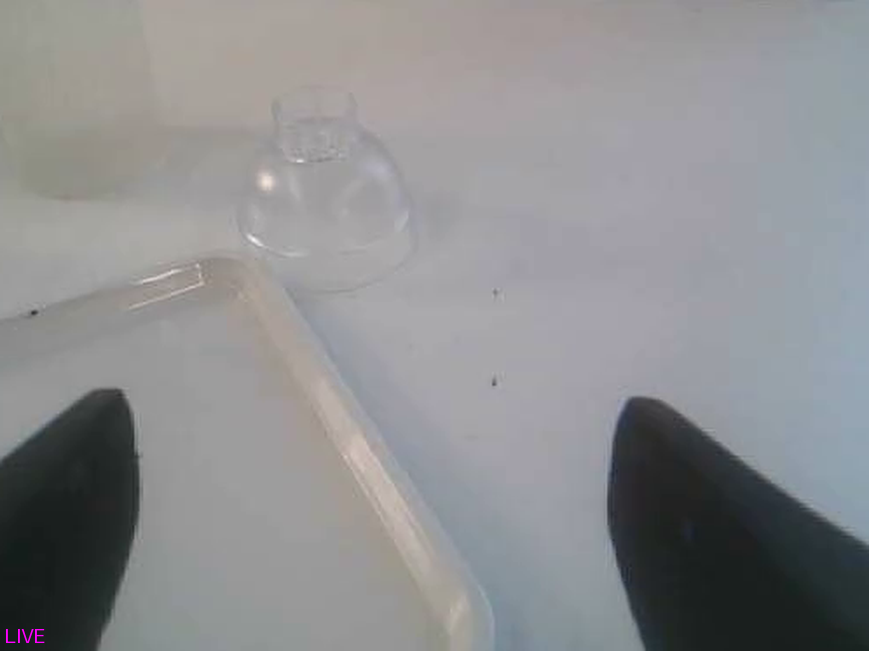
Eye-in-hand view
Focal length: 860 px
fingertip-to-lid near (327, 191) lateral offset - left 0.015 meters
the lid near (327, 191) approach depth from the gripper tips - 0.275 meters
